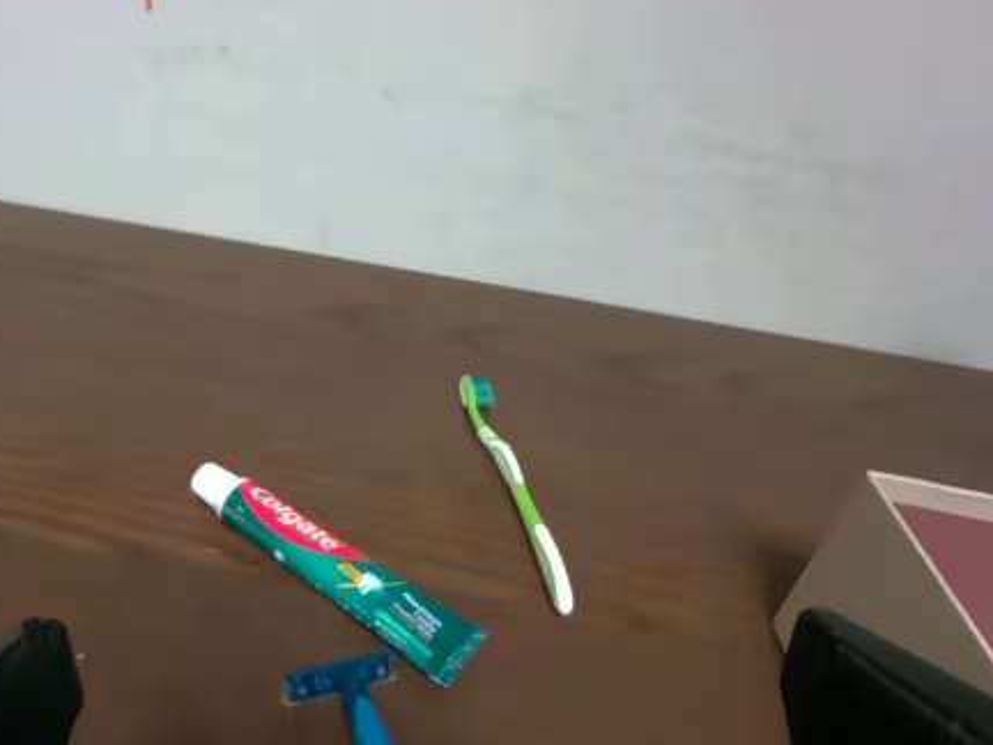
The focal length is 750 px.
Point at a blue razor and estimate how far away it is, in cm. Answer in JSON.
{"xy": [343, 677], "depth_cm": 28.1}
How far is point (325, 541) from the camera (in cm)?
31.6
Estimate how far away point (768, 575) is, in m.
0.374
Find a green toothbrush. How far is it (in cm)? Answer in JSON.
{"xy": [476, 389], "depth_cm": 45.3}
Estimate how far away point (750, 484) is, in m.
0.439
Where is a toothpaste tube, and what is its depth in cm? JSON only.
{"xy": [435, 638], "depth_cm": 29.2}
